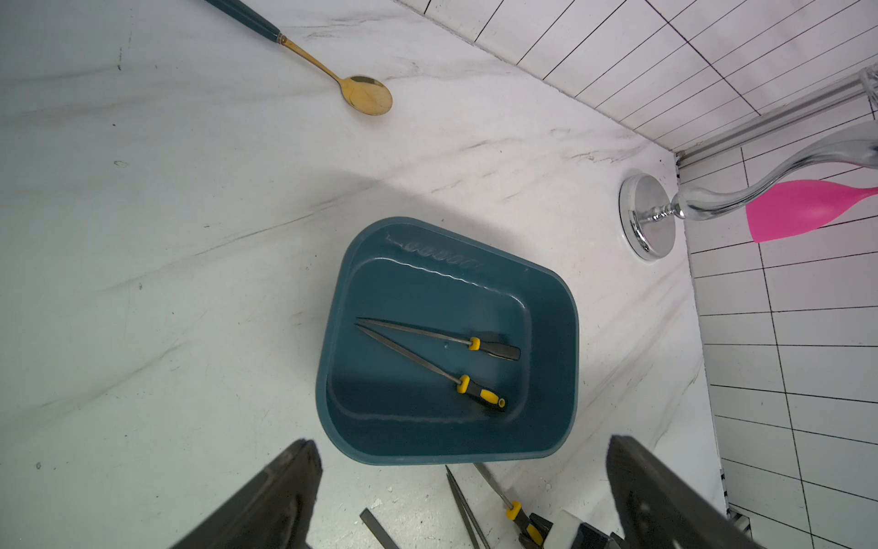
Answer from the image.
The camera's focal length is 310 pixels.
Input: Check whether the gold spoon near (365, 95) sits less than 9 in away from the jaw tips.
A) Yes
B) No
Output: B) No
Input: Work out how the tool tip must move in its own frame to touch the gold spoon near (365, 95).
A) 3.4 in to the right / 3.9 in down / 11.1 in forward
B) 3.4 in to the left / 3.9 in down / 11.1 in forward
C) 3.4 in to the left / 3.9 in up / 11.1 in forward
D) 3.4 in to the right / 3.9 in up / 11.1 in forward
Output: C) 3.4 in to the left / 3.9 in up / 11.1 in forward
